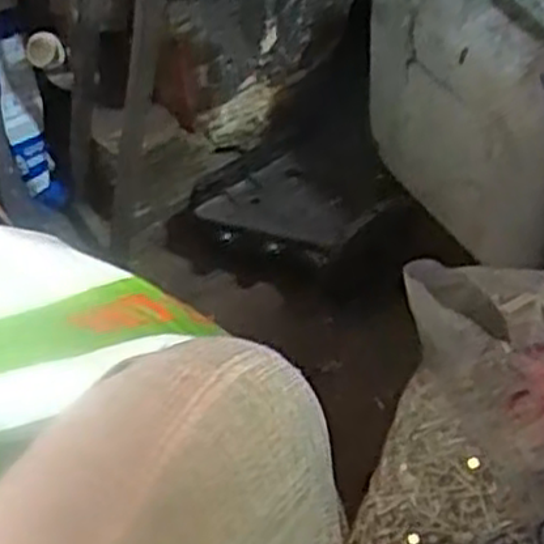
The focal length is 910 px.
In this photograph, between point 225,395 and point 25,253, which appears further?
point 25,253

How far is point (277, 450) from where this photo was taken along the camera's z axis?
1.134 ft

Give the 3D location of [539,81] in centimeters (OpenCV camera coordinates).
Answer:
(19.8, -14.2, 70.1)

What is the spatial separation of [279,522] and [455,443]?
436 mm

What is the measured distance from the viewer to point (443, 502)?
2.410 feet

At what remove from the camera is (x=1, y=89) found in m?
0.839

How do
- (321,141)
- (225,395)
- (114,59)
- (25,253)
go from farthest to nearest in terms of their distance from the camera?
(321,141) → (114,59) → (25,253) → (225,395)

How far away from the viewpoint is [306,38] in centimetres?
91.3

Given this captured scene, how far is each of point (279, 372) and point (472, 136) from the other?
0.486 m

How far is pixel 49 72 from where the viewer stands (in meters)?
0.843

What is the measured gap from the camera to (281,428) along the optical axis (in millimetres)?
350

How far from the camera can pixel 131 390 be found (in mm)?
351

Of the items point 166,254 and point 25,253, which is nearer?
point 25,253

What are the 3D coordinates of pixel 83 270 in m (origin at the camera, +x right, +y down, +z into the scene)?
(-0.149, -0.002, 0.710)

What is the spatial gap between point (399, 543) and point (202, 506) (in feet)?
1.521

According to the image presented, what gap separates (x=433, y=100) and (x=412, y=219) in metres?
0.109

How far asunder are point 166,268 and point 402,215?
25.2 centimetres

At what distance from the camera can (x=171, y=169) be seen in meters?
0.913

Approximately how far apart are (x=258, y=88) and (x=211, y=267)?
18.7 cm

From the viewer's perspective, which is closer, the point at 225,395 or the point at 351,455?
the point at 225,395

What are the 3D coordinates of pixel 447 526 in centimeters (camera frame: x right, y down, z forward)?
(13.7, 19.9, 73.0)

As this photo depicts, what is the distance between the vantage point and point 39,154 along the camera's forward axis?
86.4 centimetres

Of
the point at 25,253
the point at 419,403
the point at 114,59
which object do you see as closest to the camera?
the point at 25,253
